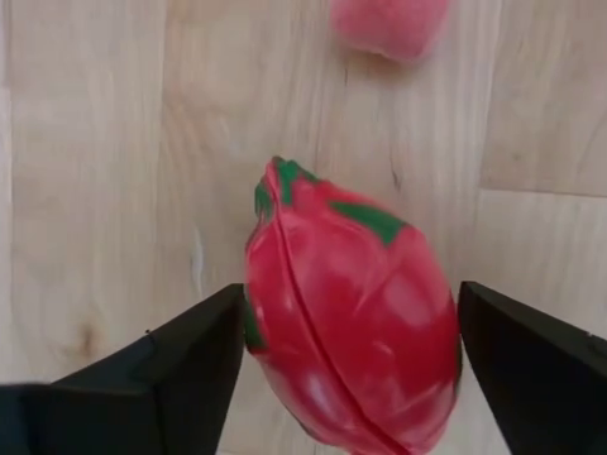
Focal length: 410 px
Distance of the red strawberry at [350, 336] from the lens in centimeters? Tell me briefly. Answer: 8 centimeters from the camera.
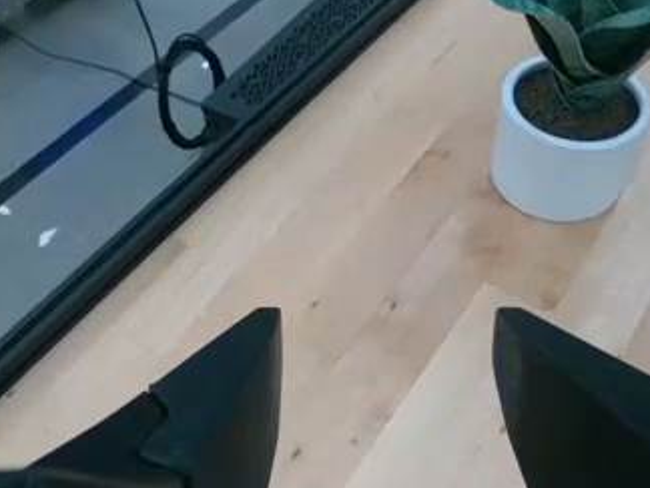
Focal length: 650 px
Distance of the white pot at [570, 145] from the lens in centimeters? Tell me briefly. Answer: 39 centimeters from the camera.
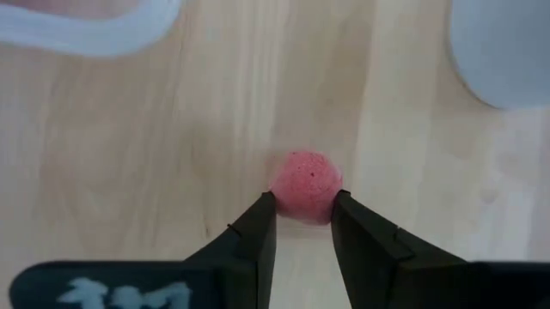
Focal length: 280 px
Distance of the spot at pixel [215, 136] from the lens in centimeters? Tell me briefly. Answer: 13 centimeters from the camera.
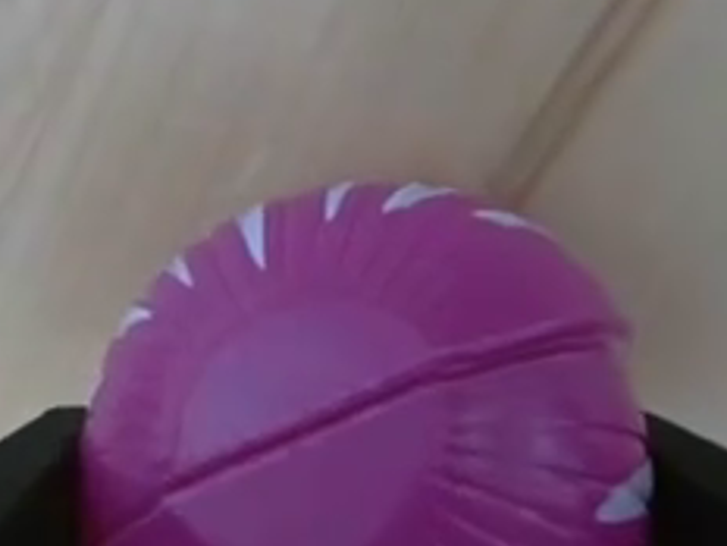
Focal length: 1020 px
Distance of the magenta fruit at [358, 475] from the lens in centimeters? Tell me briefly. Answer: 9 centimeters from the camera.
